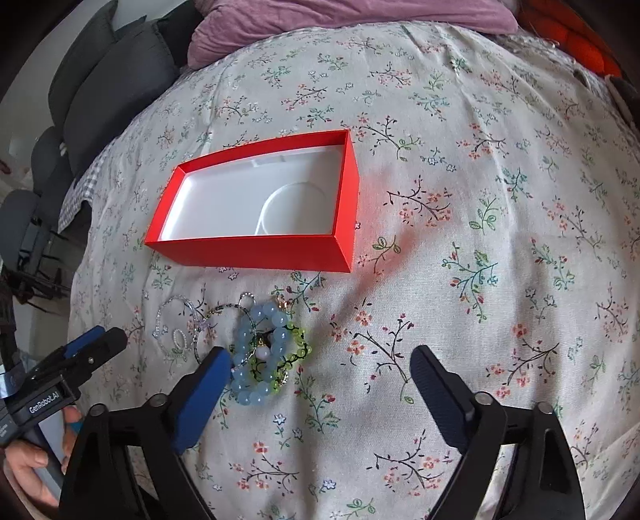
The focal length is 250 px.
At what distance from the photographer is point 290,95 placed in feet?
0.830

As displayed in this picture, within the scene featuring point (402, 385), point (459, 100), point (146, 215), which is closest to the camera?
point (402, 385)

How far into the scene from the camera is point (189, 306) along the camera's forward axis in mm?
213

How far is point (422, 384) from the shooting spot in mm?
91

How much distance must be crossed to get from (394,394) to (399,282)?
76mm

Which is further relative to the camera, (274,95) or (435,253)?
(274,95)

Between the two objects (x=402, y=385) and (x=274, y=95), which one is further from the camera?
(x=274, y=95)

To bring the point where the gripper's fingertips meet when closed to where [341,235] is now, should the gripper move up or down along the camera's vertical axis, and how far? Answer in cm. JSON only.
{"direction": "up", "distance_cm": 6.3}

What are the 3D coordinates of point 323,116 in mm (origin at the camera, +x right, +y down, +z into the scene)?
(2, -184, 231)

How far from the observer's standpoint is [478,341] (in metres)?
0.141

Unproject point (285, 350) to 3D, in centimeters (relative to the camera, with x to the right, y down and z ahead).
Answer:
(-2.7, 5.2, 17.8)

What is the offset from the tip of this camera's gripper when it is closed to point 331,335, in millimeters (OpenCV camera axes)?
(6, 1, 40)

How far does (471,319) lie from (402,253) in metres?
0.069

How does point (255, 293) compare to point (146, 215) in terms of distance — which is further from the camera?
point (146, 215)

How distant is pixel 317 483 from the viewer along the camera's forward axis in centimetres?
13.4

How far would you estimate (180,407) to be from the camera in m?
0.065

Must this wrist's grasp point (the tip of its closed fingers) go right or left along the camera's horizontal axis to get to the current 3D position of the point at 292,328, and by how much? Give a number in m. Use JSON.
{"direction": "left", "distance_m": 0.023}

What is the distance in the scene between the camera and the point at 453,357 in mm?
144

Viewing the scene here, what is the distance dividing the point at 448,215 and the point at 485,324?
0.086 m

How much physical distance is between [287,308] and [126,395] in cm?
24.1

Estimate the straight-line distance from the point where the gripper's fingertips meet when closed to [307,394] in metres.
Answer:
0.058

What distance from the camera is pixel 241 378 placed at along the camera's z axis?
0.597 feet

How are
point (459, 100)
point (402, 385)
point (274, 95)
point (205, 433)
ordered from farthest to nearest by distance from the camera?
point (274, 95) > point (459, 100) > point (205, 433) > point (402, 385)

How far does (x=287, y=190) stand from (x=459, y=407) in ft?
0.578

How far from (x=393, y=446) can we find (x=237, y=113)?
1.322 feet

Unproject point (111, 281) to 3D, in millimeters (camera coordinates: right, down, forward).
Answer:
(-319, -1, 275)

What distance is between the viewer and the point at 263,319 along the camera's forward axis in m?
0.189
